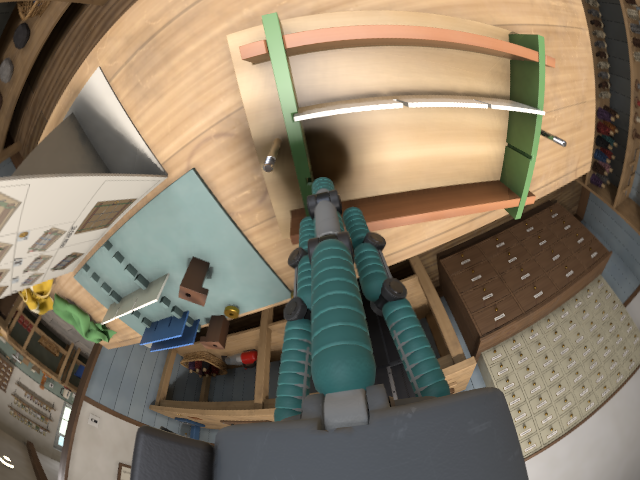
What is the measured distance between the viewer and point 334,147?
24.4 cm

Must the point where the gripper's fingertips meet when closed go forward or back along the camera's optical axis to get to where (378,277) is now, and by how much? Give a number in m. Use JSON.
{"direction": "back", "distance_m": 0.049}

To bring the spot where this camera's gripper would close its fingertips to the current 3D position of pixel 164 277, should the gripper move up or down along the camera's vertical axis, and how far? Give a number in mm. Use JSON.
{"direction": "down", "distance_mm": 81}

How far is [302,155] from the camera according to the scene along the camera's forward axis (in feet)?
0.648

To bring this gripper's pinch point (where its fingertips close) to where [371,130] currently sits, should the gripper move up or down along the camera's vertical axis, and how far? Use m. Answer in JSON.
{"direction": "up", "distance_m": 0.099}

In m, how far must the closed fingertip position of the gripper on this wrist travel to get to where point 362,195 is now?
0.120

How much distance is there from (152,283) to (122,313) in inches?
3.93

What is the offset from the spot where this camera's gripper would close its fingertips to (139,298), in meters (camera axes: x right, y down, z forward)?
(-0.337, 0.123, 0.174)

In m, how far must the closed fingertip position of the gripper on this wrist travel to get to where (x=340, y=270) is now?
0.102

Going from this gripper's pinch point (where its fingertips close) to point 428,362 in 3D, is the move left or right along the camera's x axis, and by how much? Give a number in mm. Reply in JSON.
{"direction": "right", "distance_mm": 41}

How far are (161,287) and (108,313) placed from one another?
0.800 ft

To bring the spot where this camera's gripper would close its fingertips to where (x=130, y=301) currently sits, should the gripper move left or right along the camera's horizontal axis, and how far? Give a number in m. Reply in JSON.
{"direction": "left", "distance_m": 0.377}

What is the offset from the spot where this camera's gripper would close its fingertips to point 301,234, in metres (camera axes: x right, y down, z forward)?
(-0.020, 0.012, -0.001)

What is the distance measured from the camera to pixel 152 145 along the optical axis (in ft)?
0.783

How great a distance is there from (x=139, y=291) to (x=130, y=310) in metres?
0.048

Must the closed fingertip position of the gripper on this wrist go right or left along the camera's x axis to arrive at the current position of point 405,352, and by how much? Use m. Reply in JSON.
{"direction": "right", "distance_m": 0.032}

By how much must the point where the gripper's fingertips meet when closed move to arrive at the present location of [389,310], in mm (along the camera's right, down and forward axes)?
(28, 52, -59)

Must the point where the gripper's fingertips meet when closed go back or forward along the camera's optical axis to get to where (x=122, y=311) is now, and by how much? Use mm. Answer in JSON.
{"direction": "forward", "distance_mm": 175}

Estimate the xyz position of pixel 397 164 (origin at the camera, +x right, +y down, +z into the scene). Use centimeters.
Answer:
(8.9, -8.6, 25.9)

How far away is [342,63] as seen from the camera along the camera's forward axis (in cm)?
18.9
